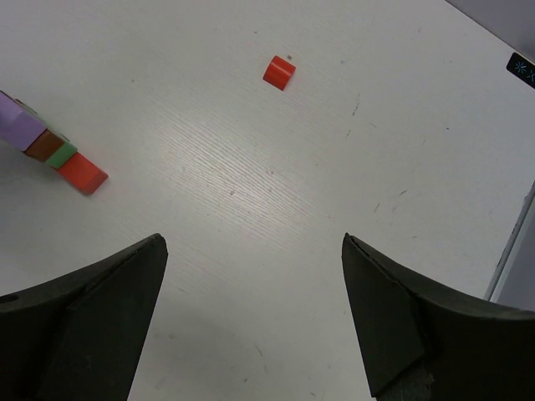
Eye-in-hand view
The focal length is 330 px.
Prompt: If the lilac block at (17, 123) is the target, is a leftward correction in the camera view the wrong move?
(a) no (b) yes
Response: a

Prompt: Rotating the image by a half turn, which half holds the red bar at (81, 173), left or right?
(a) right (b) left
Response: a

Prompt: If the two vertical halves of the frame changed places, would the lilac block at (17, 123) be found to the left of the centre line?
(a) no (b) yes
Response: a

